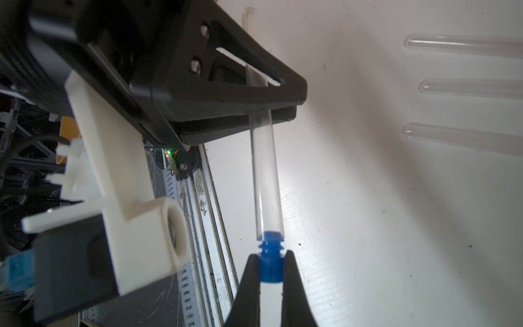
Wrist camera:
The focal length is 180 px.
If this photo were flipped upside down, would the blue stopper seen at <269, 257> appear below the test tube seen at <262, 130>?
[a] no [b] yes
a
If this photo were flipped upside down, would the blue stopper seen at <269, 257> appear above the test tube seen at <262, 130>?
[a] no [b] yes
b
